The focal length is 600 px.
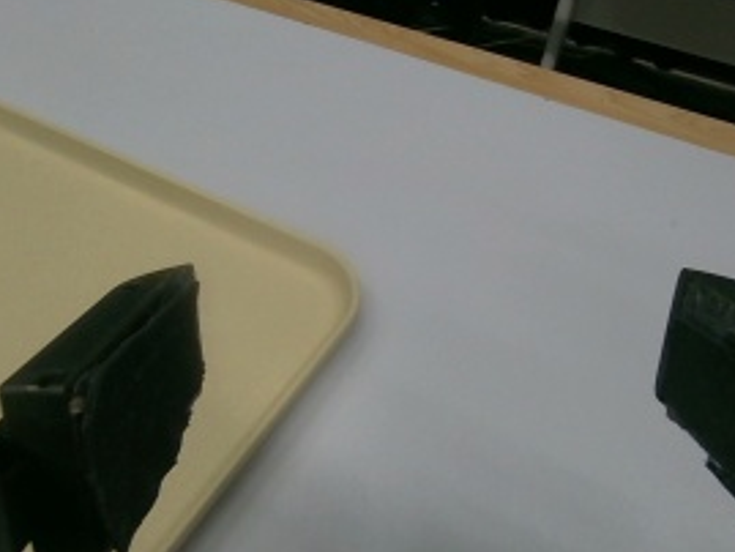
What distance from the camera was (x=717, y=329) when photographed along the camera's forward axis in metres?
0.079

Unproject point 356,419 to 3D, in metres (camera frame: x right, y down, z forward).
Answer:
(-0.004, 0.052, 0.214)

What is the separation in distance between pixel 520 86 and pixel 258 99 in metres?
0.213

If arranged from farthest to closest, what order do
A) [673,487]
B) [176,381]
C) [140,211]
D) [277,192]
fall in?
[277,192], [140,211], [673,487], [176,381]

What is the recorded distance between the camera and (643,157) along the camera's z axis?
36.6 cm

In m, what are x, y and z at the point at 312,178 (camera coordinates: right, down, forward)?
(-0.029, -0.052, 0.320)

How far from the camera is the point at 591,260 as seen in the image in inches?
11.41

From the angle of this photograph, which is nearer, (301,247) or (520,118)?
(301,247)

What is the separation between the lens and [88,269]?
253mm

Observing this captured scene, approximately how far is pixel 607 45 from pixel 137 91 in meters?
1.916

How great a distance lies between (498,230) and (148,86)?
0.243 meters

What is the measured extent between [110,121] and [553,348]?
27.5 cm

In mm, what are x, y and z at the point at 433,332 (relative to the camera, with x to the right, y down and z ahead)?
(27, 23, 248)

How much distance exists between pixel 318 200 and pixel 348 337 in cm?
9.3

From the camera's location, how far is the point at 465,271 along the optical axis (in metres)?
0.277

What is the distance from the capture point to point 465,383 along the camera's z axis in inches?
9.05

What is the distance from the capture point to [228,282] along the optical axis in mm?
255

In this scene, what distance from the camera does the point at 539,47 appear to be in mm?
1823

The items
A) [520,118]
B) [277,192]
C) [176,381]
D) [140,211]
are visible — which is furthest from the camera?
[520,118]

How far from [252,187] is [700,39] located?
5.133 feet

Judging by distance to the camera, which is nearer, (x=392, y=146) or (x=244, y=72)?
(x=392, y=146)

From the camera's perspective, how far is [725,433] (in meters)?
0.079

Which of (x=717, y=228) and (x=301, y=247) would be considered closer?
(x=301, y=247)
